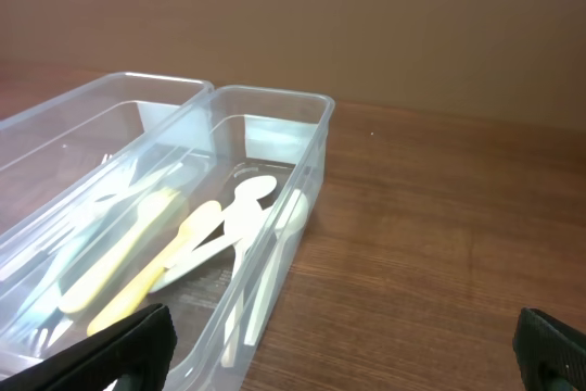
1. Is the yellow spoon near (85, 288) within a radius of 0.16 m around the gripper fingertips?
No.
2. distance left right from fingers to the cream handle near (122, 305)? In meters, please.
Close to 0.163 m to the left.
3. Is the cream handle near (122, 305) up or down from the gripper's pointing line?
In the gripper's own frame, pointing straight at the cream handle near (122, 305) requires the gripper to move down.
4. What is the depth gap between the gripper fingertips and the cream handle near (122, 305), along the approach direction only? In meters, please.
0.125 m more.
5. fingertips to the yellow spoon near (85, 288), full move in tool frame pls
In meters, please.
You'd move 0.209 m to the left, 0.114 m down and 0.151 m forward.
